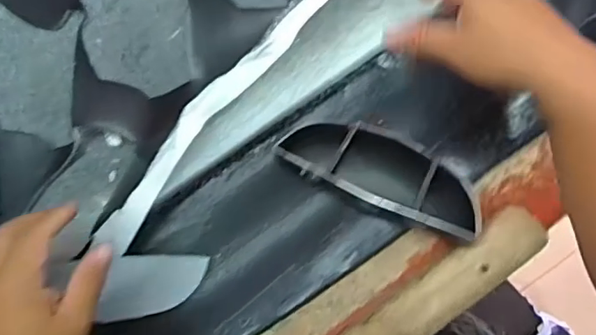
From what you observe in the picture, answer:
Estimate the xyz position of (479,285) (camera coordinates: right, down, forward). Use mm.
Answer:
(147, 95, 436)

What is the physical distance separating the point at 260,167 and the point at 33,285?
21.1 centimetres

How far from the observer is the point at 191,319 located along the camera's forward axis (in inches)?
18.76

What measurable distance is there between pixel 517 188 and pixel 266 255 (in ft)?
0.761

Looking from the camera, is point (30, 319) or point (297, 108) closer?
point (30, 319)

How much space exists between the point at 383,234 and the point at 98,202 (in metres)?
0.243

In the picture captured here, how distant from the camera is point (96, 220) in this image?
447mm

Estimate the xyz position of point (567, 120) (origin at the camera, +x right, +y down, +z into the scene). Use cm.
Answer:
(18.5, -3.2, 37.0)

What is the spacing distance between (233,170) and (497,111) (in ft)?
0.805

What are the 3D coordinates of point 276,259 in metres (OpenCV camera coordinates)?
(-0.019, 0.082, 0.482)

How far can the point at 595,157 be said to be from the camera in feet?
1.214

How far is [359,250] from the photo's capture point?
18.44 inches

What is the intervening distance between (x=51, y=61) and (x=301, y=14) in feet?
0.720

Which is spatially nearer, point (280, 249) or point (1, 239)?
point (1, 239)

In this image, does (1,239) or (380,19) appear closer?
(1,239)

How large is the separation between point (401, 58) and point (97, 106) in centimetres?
27.6

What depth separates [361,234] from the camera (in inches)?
18.49

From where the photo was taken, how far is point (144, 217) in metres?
0.456

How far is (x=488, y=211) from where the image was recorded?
0.481 m

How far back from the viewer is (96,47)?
0.466 m

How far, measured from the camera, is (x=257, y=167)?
1.612ft
